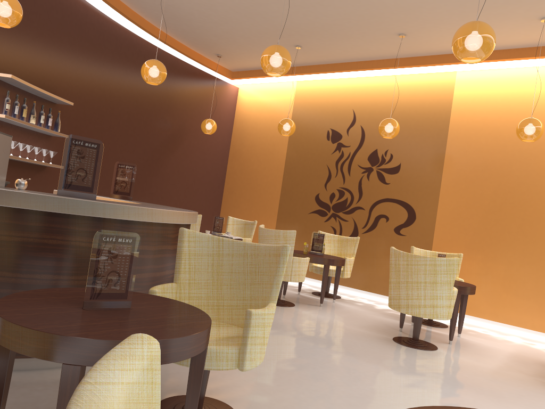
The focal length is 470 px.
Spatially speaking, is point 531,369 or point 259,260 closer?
point 259,260

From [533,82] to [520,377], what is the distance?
14.7 ft

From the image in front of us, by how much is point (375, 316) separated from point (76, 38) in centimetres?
569

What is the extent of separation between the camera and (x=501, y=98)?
7144 mm

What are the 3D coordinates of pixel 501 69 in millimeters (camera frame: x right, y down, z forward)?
(3489, -2055, 7188)

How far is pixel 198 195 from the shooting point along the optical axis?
9.67 meters

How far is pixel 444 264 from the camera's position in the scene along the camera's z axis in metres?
4.81

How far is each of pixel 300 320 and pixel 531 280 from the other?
11.6 feet

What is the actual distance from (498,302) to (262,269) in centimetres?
531

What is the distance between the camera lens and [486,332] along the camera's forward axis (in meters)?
6.51

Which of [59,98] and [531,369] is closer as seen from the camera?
[531,369]

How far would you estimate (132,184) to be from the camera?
17.3 ft

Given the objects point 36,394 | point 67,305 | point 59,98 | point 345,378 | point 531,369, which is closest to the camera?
point 67,305

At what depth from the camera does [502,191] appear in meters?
7.01

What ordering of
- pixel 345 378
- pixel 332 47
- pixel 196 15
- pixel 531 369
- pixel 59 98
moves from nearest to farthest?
pixel 345 378, pixel 531 369, pixel 59 98, pixel 196 15, pixel 332 47

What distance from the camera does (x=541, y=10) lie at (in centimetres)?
554

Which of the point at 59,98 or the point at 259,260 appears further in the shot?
the point at 59,98

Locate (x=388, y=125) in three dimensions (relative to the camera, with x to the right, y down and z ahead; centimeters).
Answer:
(163, -111, 663)

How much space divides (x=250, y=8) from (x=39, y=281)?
5084 mm

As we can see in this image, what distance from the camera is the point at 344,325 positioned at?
558 cm

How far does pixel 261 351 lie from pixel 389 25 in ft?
17.8

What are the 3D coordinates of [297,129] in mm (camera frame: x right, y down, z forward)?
(497, -1471, 9285)

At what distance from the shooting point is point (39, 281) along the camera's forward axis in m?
2.91
